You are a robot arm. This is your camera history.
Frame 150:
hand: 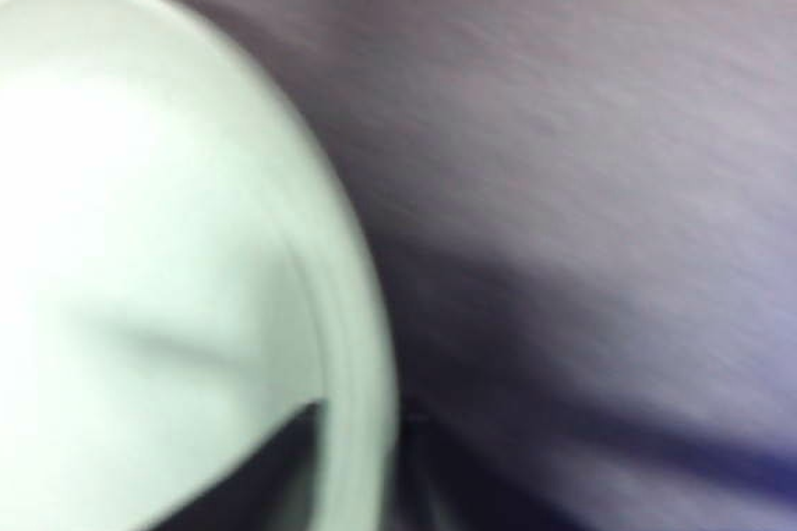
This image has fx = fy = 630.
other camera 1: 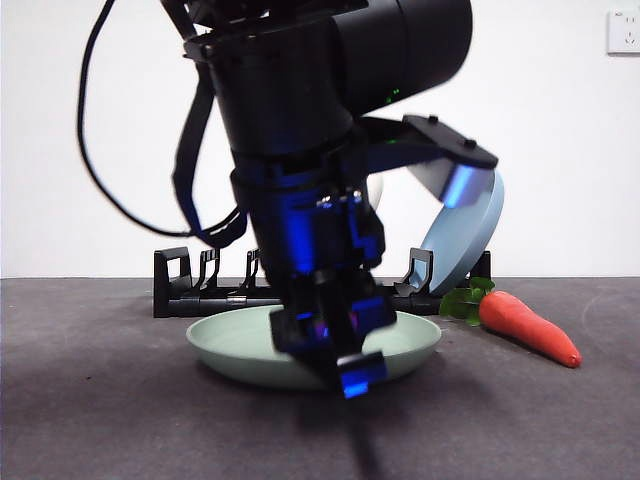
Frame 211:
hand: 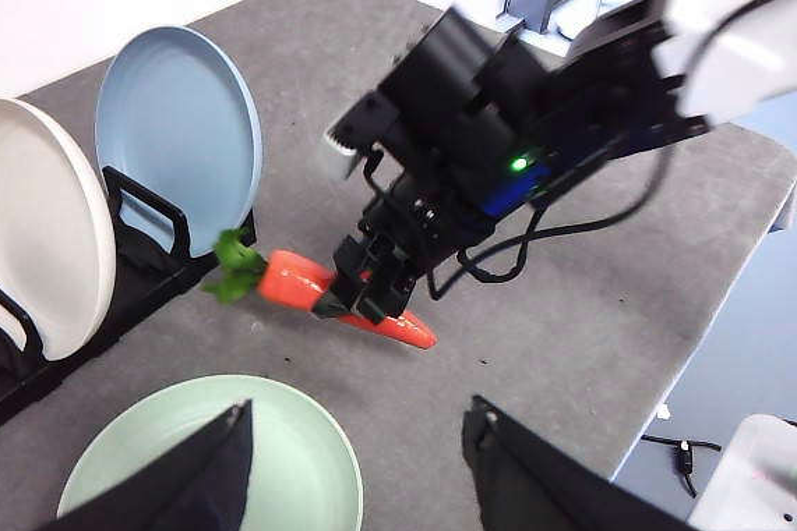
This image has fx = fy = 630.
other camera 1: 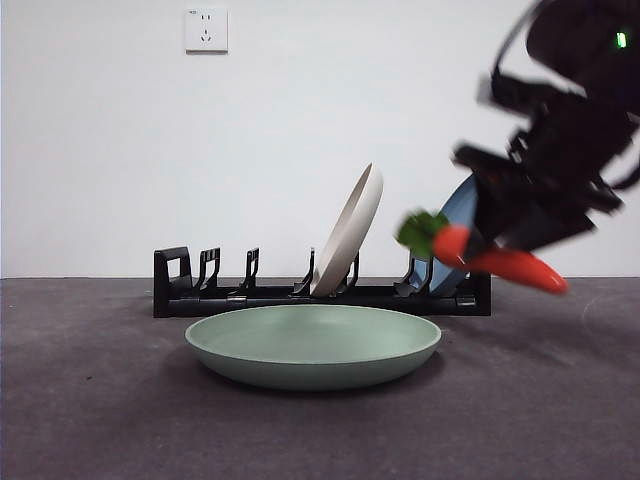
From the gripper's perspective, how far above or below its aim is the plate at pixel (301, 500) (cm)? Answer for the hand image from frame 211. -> 22.4 cm down
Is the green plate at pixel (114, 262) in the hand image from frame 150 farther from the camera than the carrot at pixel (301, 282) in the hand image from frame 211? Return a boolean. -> False
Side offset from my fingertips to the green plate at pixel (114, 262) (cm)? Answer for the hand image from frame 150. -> 6.6 cm left
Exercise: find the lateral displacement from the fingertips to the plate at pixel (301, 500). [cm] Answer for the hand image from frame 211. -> 4.2 cm left
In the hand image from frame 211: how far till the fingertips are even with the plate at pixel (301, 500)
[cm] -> Around 25.2 cm
